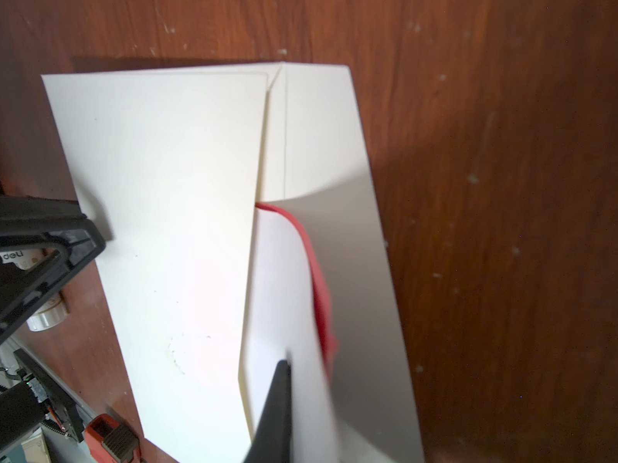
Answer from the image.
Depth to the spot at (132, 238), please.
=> 0.119 m.
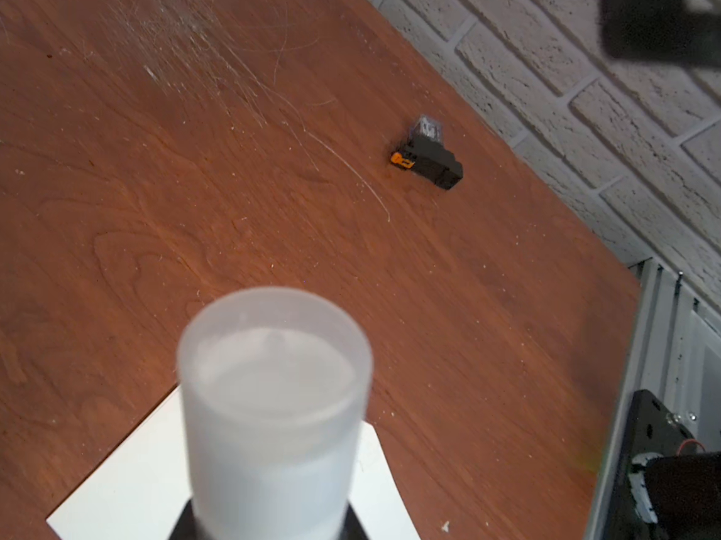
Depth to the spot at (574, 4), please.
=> 0.536 m.
